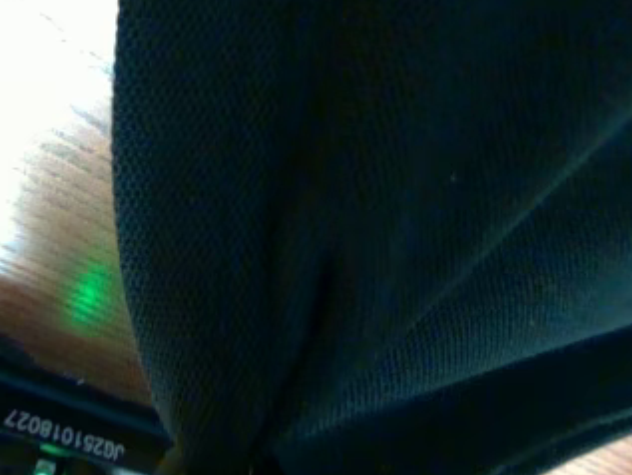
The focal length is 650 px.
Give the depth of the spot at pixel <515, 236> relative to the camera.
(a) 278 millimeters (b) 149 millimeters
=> (b)
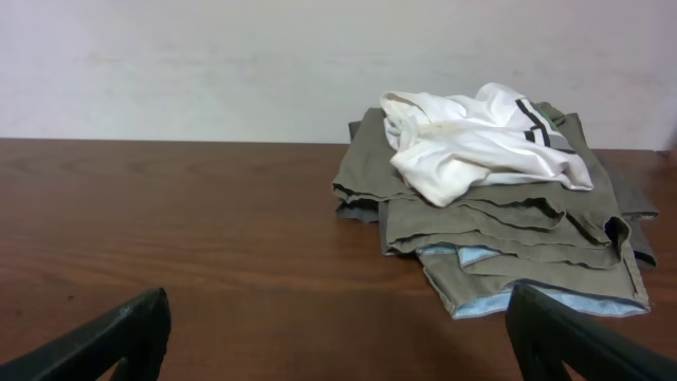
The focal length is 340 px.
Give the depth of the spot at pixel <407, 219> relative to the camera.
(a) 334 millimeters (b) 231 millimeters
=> (a)
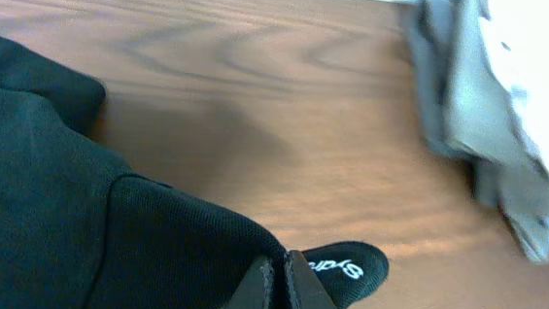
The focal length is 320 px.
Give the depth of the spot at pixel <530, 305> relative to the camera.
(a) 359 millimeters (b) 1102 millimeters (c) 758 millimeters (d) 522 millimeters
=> (a)
